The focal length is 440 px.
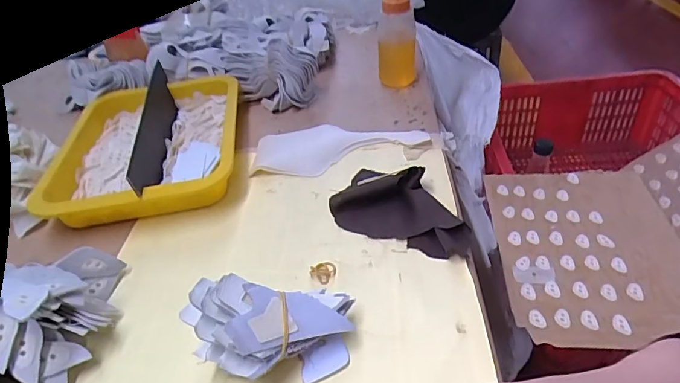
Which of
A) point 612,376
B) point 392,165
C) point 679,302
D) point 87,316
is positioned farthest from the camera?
point 679,302

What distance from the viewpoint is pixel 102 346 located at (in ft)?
1.116

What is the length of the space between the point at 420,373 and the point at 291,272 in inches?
5.36

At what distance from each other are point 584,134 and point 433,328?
0.937 m

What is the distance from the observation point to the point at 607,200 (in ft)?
2.262

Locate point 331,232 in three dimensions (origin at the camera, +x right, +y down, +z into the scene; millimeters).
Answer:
(-8, 38, 411)

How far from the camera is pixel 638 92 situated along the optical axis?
99.3 cm

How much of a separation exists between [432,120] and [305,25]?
11.32 inches

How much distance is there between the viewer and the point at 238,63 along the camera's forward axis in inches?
24.56

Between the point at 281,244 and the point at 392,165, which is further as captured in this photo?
the point at 392,165

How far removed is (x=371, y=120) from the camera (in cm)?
56.5

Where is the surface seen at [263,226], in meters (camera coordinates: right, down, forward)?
(-0.073, 0.033, 0.419)

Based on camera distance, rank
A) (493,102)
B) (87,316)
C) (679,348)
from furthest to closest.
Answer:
(493,102)
(87,316)
(679,348)

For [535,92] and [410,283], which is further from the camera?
[535,92]

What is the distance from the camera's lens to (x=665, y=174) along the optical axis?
2.775 ft

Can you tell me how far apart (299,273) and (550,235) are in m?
0.430

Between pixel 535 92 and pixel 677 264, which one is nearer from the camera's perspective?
pixel 677 264

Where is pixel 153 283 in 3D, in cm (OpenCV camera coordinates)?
(-16.1, 7.9, 38.2)

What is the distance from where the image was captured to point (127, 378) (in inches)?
12.61

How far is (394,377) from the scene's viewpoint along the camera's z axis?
29.9cm

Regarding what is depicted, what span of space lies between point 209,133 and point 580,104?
0.886 meters

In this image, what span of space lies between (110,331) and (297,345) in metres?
0.160

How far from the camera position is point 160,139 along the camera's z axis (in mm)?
519
